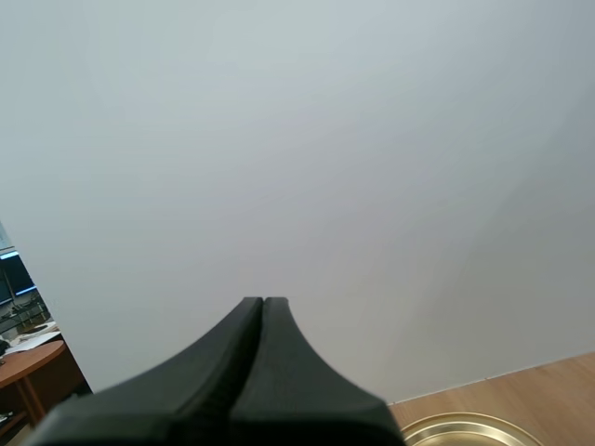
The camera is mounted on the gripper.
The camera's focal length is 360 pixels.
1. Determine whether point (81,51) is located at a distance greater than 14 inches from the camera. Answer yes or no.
Yes.
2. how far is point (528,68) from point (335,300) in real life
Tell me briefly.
Somewhere around 15.5 inches.
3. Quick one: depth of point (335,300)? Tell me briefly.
Estimated at 20.5 inches.
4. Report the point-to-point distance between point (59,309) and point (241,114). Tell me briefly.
Just about 16.0 inches.
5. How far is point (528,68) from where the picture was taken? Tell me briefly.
About 17.6 inches from the camera.
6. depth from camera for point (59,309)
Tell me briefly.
Somewhere near 21.5 inches.
